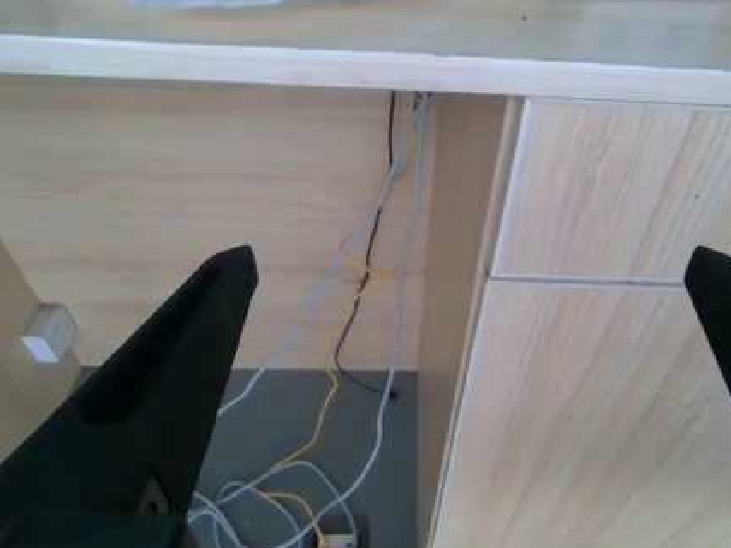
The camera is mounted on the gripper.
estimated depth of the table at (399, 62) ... 28.0 centimeters
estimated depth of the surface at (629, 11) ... 29.8 centimeters
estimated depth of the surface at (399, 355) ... 118.9 centimeters
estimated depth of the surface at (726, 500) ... 64.8 centimeters
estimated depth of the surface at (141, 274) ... 107.4 centimeters
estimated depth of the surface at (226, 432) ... 115.6 centimeters
